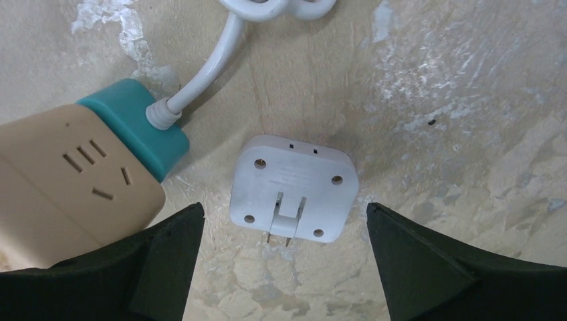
What's the z-distance of the spot at (198, 96) from the camera in mm?

149 millimeters

Depth of the white plug seen at (291, 190) from the viewer in mm?

153 millimeters

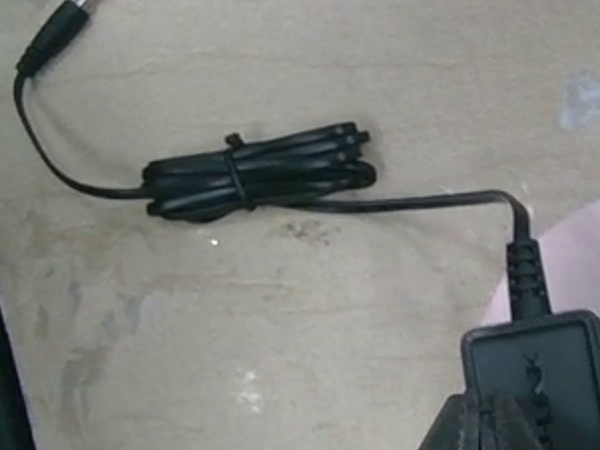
What's the z-distance of the black adapter plug seen at (559, 399) from the camera in mm?

153 millimeters

Depth of the spot at (200, 395) from the viewer in mm?

251 millimeters

